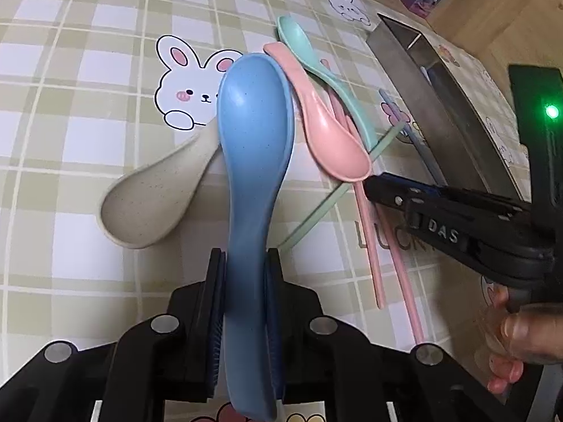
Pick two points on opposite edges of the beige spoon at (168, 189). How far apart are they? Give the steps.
Actual span ≈ 3.1 cm
Edge pixels: (152, 163), (184, 214)
Span in pixels = √((184 - 152)² + (214 - 163)²) = 60 px
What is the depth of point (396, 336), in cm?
19.3
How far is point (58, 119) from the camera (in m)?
0.183
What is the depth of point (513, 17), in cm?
57.1
